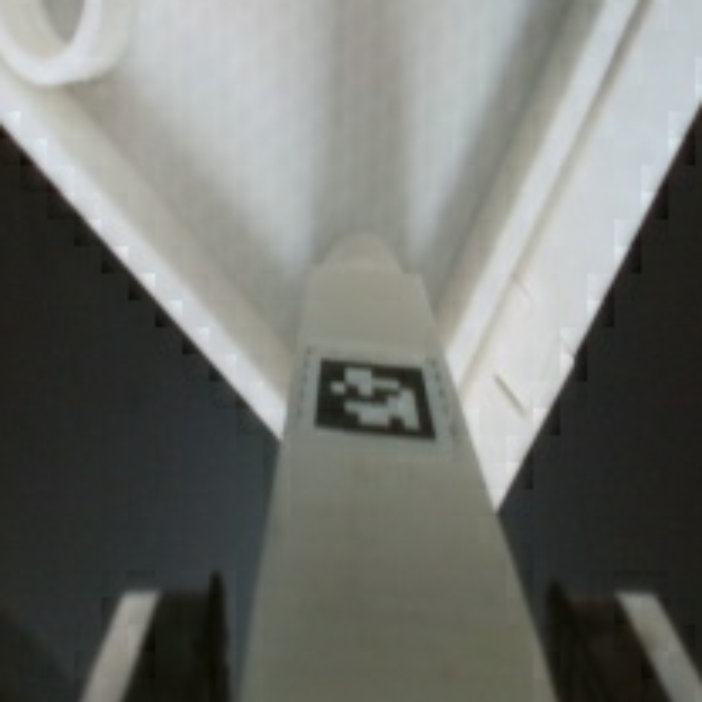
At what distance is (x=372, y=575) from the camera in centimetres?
6.3

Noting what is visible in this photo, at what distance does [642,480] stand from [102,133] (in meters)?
0.192

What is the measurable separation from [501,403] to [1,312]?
6.41 inches

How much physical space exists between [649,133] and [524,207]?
0.033m

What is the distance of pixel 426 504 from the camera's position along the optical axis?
0.075 meters

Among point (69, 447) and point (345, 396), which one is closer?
point (345, 396)

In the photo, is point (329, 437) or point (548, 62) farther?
point (548, 62)

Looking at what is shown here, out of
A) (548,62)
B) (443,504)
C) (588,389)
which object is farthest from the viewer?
(588,389)

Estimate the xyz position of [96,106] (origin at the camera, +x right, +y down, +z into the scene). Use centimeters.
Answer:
(-7.9, -4.3, 16.5)

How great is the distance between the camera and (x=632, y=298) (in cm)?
17.7

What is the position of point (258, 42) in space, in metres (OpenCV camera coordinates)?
(-0.028, -0.053, 0.162)

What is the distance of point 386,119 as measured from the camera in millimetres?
166

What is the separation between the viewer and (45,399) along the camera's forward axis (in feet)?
0.604

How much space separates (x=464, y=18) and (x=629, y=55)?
1.83 inches

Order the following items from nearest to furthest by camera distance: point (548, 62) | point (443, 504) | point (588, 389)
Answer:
point (443, 504)
point (548, 62)
point (588, 389)

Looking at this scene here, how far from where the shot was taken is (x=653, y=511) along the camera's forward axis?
7.52 inches

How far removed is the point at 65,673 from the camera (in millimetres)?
203

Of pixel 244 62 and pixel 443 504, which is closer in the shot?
pixel 443 504

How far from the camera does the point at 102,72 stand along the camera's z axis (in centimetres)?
15.5

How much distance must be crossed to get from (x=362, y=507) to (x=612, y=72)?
10.7 cm

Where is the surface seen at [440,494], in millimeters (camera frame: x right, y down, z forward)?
(13, 12, 77)

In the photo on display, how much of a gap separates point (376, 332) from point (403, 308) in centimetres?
1.4

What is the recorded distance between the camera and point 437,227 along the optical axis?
0.564ft
